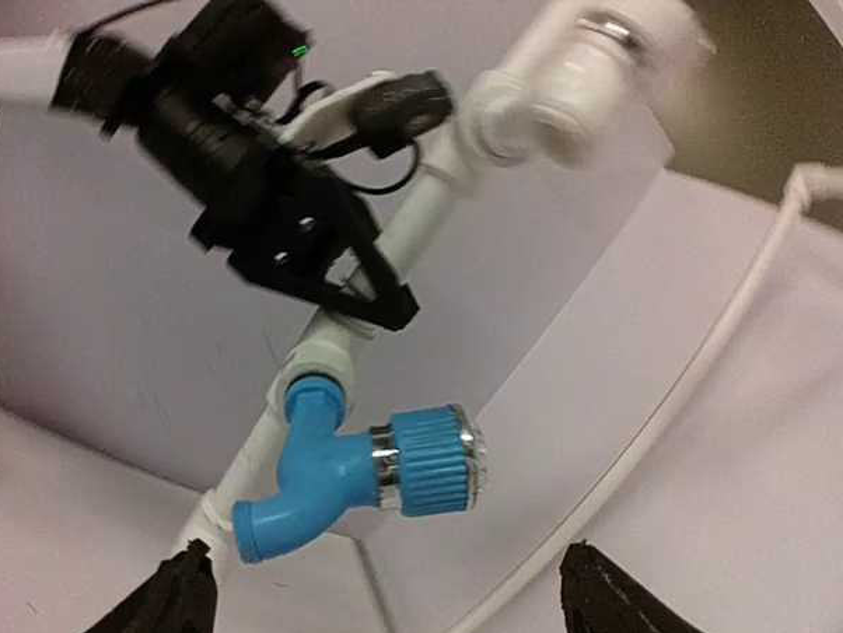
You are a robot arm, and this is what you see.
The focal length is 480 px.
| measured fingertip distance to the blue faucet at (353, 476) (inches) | 2.3 |
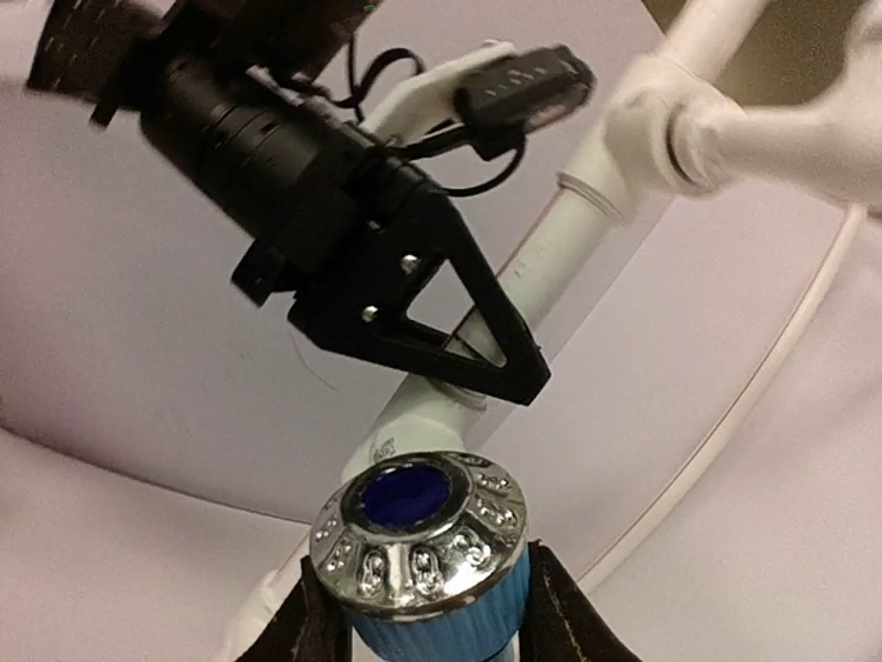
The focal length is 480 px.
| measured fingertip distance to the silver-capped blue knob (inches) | 1.3 |
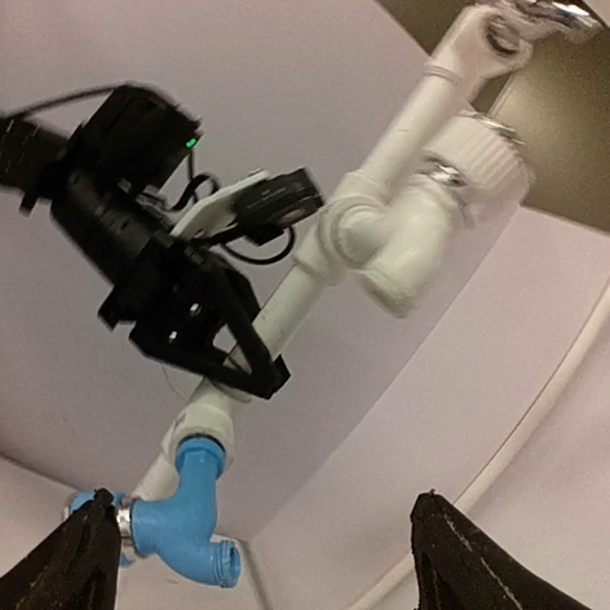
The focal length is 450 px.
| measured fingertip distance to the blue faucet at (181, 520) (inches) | 3.8 |
